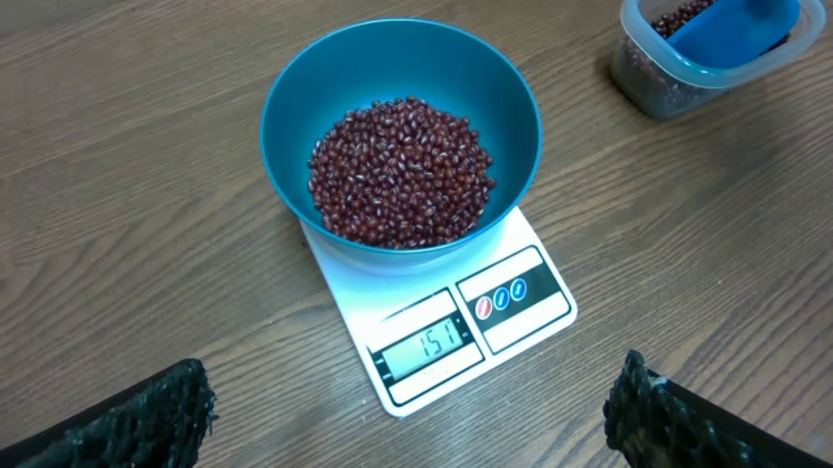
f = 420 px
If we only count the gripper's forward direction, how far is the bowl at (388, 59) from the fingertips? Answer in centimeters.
25.6cm
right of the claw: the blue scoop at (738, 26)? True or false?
true
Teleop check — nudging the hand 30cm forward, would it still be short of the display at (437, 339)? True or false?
false
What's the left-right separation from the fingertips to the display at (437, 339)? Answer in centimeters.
right 1.4cm
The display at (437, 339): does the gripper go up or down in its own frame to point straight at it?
down
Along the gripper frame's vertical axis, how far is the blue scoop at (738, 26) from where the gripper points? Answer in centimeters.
up 7.5cm
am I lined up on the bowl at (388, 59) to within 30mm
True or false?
false
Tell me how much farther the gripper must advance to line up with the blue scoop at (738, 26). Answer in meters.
0.302m
